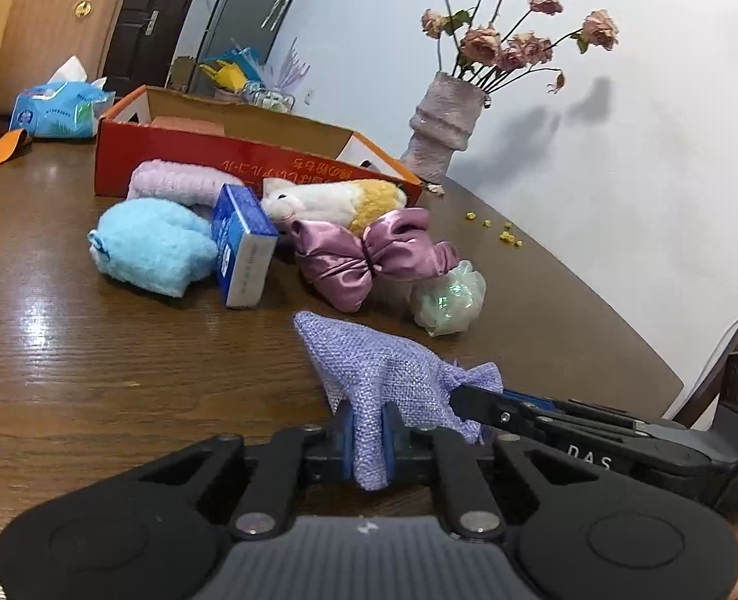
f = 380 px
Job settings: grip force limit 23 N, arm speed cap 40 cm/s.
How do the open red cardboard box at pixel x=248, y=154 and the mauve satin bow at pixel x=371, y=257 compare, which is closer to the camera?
The mauve satin bow.
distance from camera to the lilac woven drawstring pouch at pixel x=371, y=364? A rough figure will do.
165 millimetres.
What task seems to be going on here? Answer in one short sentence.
Grippers are handling a purple woven cloth item on a table.
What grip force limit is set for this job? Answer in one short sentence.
The grip force limit is 23 N.
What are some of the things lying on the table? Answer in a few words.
Open box, plush items, satin bow, small carton, cloth, tissue pack
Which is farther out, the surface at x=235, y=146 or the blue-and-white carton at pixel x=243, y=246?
The surface at x=235, y=146.
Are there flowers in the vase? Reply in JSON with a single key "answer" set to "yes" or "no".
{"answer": "yes"}
